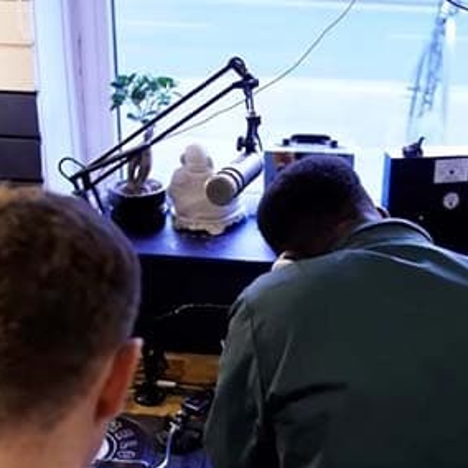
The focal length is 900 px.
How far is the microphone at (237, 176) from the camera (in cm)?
176.7
